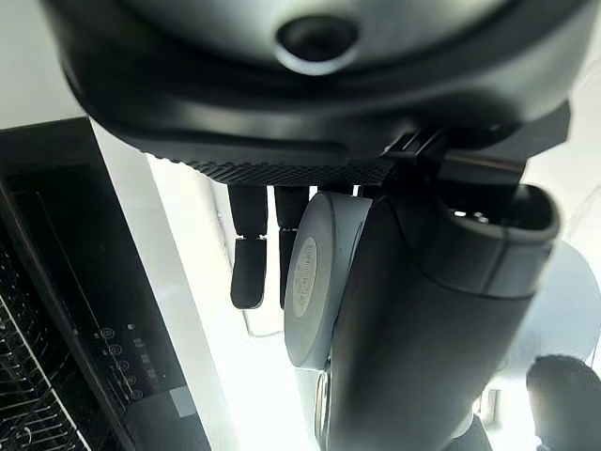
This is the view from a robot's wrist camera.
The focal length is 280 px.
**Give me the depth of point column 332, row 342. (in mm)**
84 millimeters

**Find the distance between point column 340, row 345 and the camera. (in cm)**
7.5 centimeters

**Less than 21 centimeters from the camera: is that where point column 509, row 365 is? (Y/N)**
Y

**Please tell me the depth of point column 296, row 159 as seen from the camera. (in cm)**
6.2 centimeters

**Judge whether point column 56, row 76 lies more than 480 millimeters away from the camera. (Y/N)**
N

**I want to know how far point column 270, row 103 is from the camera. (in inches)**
1.9 inches

